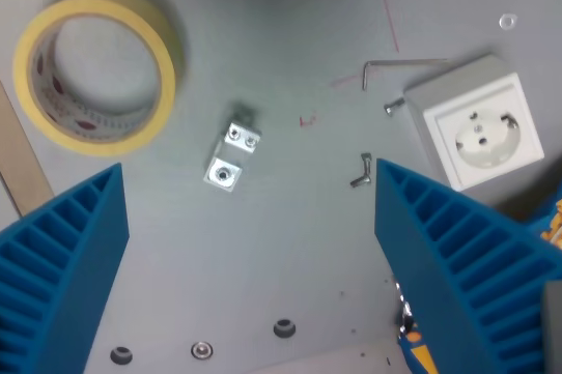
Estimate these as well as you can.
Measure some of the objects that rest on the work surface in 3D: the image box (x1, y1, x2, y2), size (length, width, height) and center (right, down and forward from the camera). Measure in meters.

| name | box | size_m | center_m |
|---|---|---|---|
| white power socket | [404, 55, 544, 191] | [0.064, 0.064, 0.051] | [0.123, -0.044, 0.419] |
| small metal bracket | [204, 121, 260, 192] | [0.050, 0.023, 0.032] | [-0.035, -0.024, 0.432] |

